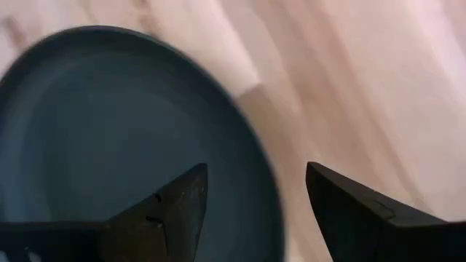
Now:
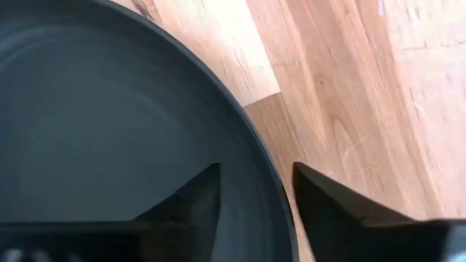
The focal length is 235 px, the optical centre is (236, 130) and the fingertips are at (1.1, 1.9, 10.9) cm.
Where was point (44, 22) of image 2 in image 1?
[78, 54]
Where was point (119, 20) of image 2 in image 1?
[135, 43]
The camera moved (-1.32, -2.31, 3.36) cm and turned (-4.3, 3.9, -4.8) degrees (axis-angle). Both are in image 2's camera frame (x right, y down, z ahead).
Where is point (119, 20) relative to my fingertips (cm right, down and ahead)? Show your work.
In image 1: (135, 43)
Lens distortion: small
With the camera's turn undone = (135, 43) rotated by (4.3, -3.9, 4.8) degrees = (121, 10)
Parallax in y = 10 - 20 = -10 px
Pixels from centre = 10 - 130 = -120 px
Depth = (focal length * move down - pixels from centre * move ahead) / parallax = (235 * (-2.31) - (-120) * 3.36) / (-10) = (-542.85 - (-403.2)) / (-10) = -139.65 / (-10) = 14.0 cm
Right of the camera = (x - centre x) * depth / focal length = (119 - 236) * 14.0 / 235 = -7.0 cm
Down from the camera = (y - centre y) * depth / focal length = (20 - 130) * 14.0 / 235 = -6.6 cm
Offset = (right, down, depth) - fingertips = (-7.0, -6.6, 14.0) - (1.1, 1.9, 10.9) = (-8.1, -8.5, 3.1) cm
Is that point where the fingertips would close? no
